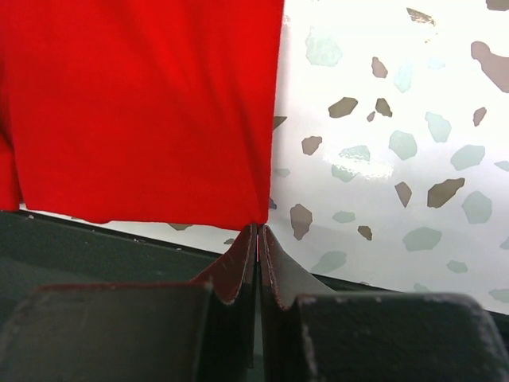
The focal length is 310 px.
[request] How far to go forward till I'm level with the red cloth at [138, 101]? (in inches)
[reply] around 1.9 inches
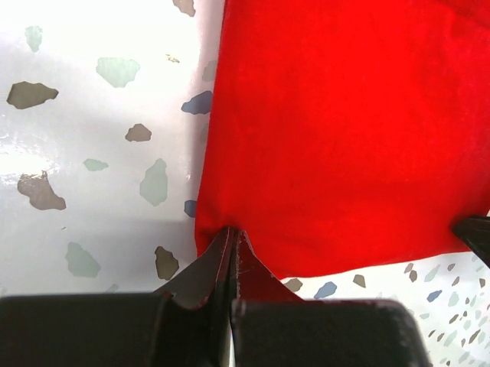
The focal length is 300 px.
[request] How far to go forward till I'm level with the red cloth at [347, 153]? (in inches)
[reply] around 1.6 inches
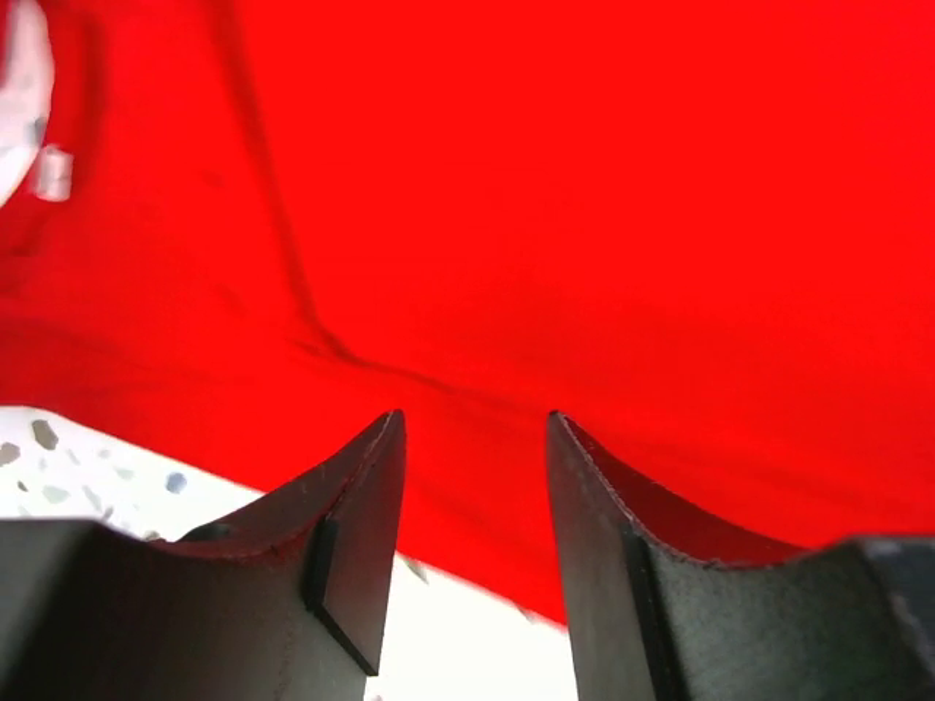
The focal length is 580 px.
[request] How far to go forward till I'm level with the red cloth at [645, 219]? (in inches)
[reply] around 5.0 inches
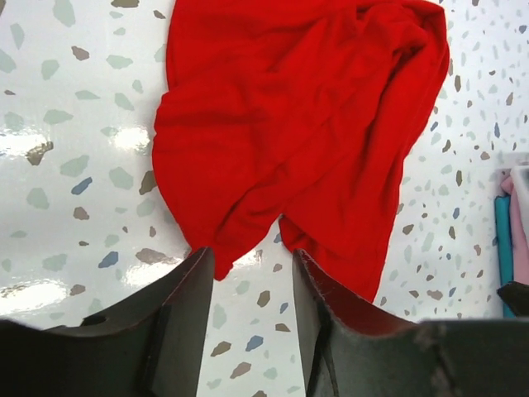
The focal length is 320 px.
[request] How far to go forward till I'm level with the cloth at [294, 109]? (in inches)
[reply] around 6.3 inches
